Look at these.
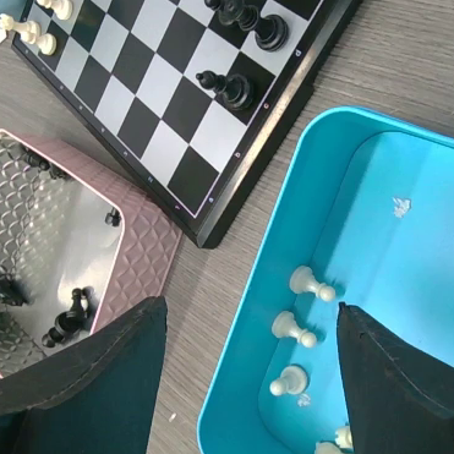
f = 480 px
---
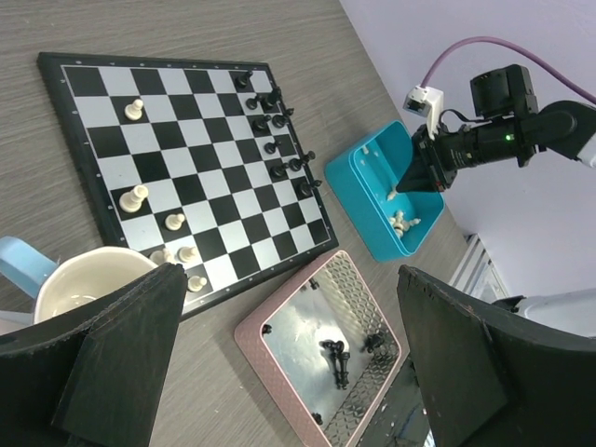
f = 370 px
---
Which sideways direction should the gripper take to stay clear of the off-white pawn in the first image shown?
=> Left
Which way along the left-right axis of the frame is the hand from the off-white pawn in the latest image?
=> Right
